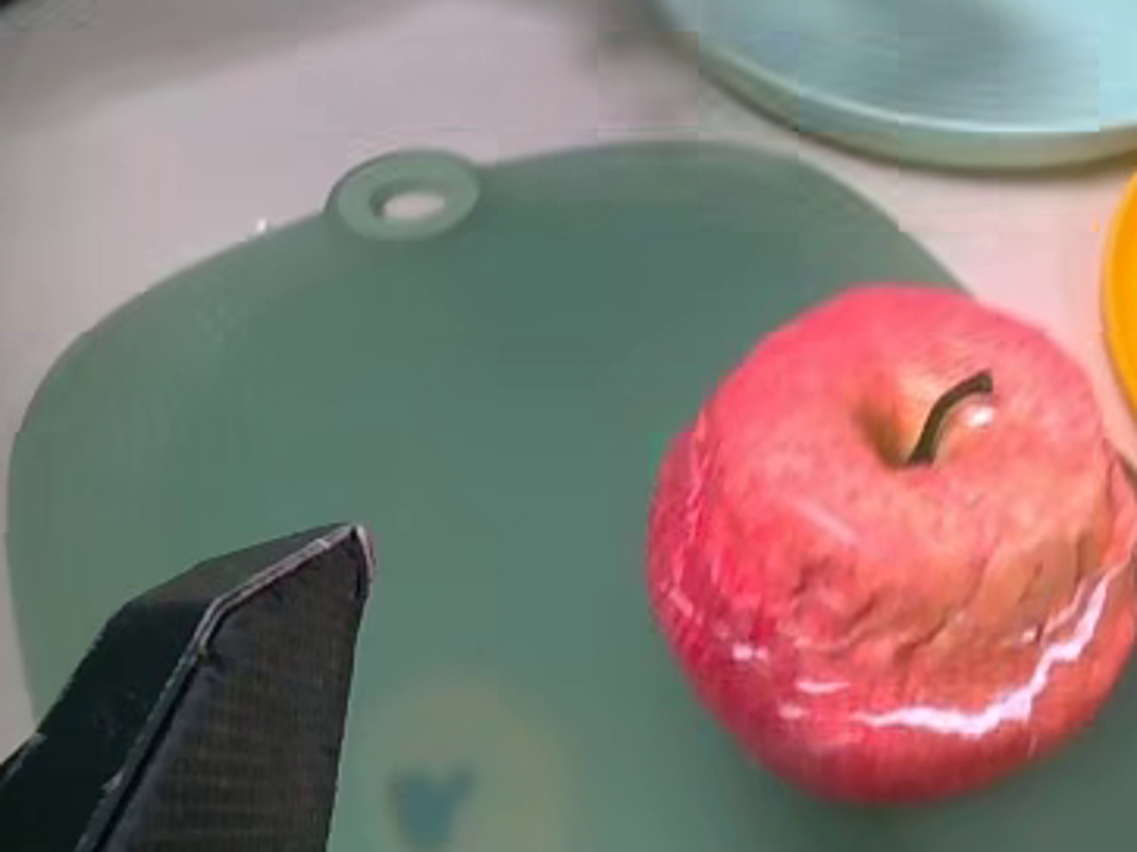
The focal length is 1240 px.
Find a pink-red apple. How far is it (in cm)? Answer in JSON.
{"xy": [897, 505], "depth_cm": 17.2}
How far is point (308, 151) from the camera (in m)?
0.32
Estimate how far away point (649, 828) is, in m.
0.21
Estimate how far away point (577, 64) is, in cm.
34.6
